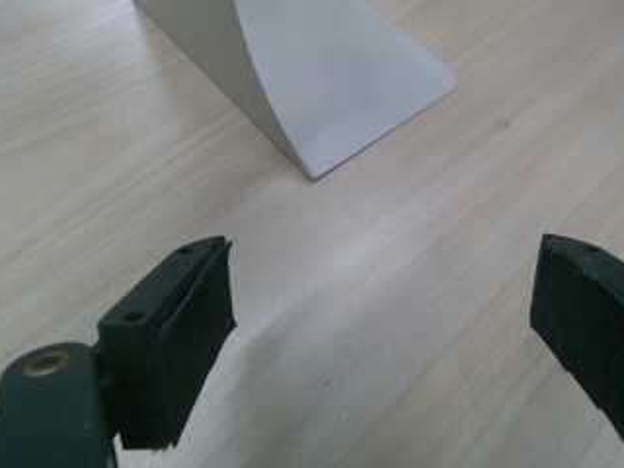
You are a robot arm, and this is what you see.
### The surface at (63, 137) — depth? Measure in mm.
166

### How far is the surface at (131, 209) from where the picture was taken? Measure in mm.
151

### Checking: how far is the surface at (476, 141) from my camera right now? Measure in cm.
16.4

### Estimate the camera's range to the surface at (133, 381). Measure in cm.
6.7

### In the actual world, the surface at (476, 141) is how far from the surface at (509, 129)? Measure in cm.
1.6

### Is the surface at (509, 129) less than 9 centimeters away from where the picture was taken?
no

